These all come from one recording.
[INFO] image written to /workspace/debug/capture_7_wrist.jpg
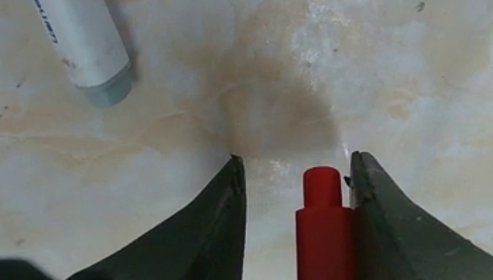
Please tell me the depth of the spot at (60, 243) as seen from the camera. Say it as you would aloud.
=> fifteen centimetres
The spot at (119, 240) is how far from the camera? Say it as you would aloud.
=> sixteen centimetres
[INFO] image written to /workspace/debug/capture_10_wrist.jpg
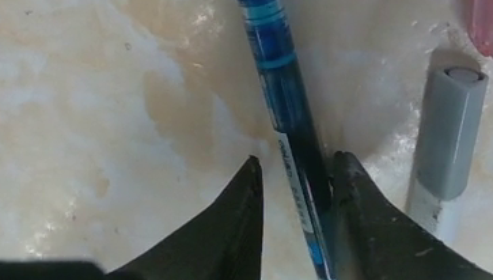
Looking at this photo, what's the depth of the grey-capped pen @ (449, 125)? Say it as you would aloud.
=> thirteen centimetres
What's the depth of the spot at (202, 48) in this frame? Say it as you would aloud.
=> fourteen centimetres
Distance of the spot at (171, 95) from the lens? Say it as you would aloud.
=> fifteen centimetres
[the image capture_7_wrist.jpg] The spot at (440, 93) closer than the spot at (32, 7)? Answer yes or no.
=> no
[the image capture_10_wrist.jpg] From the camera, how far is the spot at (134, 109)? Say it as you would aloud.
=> fifteen centimetres
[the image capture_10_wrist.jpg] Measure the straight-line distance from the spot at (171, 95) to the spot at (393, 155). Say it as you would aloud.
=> six centimetres
